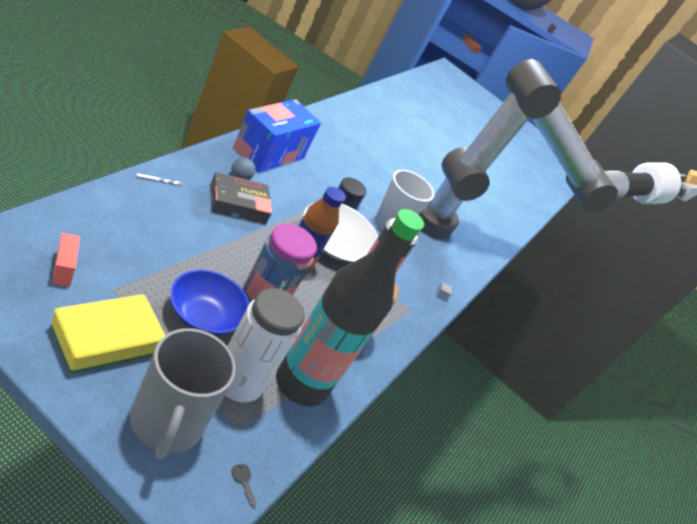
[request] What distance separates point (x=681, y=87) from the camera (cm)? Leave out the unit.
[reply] 189.2
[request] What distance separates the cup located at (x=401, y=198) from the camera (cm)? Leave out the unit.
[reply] 119.6
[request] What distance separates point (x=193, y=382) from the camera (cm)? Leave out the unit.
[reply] 82.5
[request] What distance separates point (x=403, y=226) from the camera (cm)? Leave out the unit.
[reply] 74.2
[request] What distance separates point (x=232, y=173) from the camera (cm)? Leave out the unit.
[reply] 115.8
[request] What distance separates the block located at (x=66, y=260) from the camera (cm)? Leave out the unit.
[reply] 86.0
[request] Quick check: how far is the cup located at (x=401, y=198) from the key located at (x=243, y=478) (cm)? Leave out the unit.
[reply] 57.0
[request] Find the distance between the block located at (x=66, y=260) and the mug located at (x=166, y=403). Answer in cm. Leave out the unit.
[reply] 25.4
